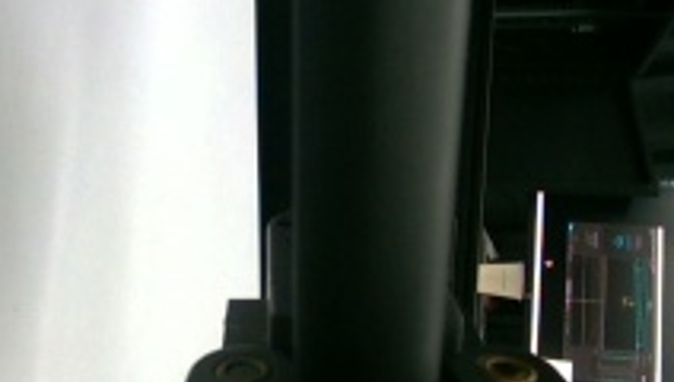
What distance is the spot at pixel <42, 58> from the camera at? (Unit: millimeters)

171 millimeters.

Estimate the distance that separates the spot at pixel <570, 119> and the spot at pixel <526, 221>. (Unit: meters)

0.335 meters.

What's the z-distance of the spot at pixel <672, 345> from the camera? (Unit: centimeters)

169.4 centimeters.

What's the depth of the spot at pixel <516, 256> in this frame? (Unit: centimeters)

179.0 centimeters.

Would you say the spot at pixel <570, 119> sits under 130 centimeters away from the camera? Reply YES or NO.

NO.

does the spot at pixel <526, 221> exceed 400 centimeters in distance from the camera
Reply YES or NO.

NO.

